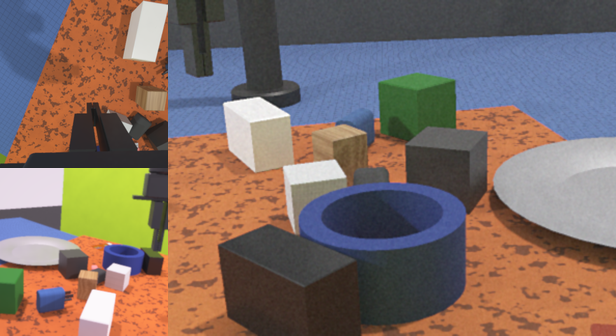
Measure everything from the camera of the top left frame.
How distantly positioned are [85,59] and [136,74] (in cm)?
10.7

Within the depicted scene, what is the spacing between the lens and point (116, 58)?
0.25m

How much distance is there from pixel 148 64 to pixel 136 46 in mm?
75

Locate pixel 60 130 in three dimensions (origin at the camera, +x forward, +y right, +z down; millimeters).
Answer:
(281, -52, 104)

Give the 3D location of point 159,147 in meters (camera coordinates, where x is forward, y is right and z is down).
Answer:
(0.225, 0.136, 0.115)

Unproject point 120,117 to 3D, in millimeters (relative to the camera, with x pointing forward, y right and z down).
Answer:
(247, 71, 66)

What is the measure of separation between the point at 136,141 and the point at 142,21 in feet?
0.81

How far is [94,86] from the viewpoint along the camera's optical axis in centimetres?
26.0

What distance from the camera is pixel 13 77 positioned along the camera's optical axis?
0.26 m

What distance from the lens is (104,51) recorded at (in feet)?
0.81

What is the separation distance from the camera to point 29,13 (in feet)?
0.78

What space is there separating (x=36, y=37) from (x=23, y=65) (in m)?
0.06

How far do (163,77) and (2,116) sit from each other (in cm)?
35.1

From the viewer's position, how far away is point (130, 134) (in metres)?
0.25

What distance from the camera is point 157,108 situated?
0.22m

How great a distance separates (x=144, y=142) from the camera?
0.28 metres

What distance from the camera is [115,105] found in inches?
10.51
